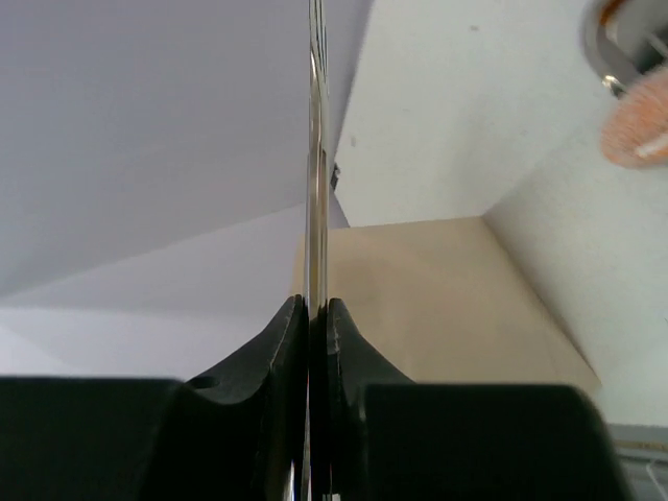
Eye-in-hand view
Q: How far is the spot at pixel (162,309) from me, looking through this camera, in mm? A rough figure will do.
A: The spot at pixel (162,309) lies at roughly 1050 mm from the camera.
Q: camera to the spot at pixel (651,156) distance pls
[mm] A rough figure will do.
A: The spot at pixel (651,156) is at a depth of 297 mm.
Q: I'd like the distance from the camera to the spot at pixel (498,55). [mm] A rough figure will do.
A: The camera is separated from the spot at pixel (498,55) by 480 mm.
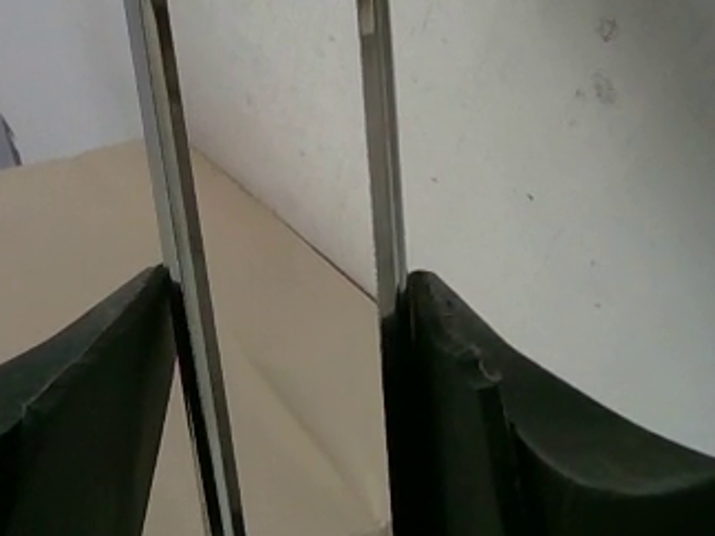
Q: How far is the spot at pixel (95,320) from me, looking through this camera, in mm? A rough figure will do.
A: The spot at pixel (95,320) lies at roughly 118 mm from the camera.
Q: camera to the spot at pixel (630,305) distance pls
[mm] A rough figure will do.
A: The spot at pixel (630,305) is at a depth of 227 mm.
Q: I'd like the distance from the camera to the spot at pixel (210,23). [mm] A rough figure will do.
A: The camera is separated from the spot at pixel (210,23) by 355 mm.
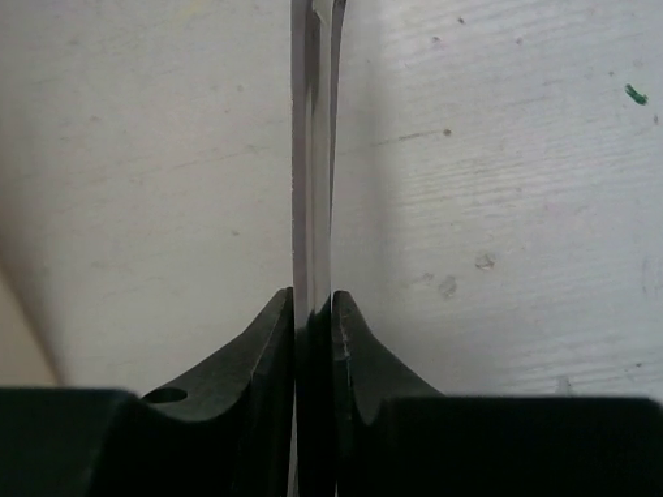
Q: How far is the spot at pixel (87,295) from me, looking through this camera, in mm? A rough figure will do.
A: The spot at pixel (87,295) lies at roughly 221 mm from the camera.
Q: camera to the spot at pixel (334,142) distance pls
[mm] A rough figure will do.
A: The spot at pixel (334,142) is at a depth of 193 mm.
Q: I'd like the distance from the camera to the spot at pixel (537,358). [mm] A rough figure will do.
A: The camera is separated from the spot at pixel (537,358) by 170 mm.
